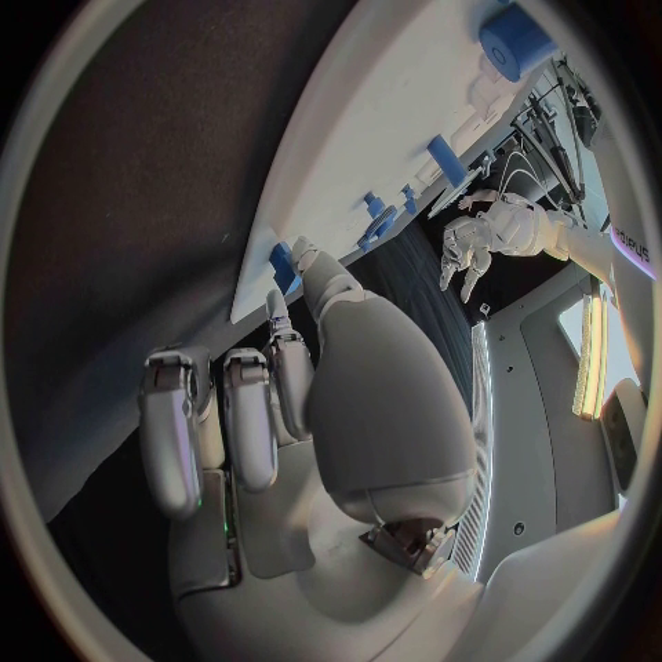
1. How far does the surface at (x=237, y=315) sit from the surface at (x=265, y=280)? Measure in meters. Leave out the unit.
0.049
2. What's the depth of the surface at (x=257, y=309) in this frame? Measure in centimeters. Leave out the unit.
22.1
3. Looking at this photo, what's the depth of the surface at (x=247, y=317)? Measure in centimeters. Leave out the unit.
21.8
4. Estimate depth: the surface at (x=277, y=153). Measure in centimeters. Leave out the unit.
6.2
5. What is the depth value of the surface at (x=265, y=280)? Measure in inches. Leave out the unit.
6.5
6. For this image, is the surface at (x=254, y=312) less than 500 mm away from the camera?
Yep
